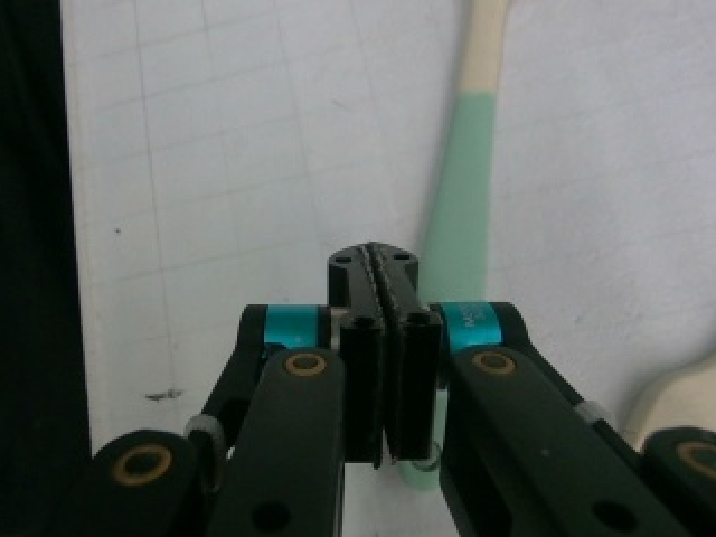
Q: Camera distance of the spatula handle at (x=459, y=177), in inches? Round it. Number only.
A: 5
Q: What's the depth of point (x=439, y=256) in this frame, in inches? Round it. Number only.
A: 5
Q: What depth does the camera see point (x=97, y=437) at, in inches? Round it. Number only.
A: 5
Q: Is point (x=412, y=164) less than 3.4 inches out from the lens? True or false?
A: False.
Q: distance point (x=439, y=256) and the spatula handle at (x=459, y=177)
I need it in inches. Round it. Number only.
A: 1
Q: Need the farther of point (x=361, y=202) and point (x=309, y=321) from the camera.
A: point (x=361, y=202)
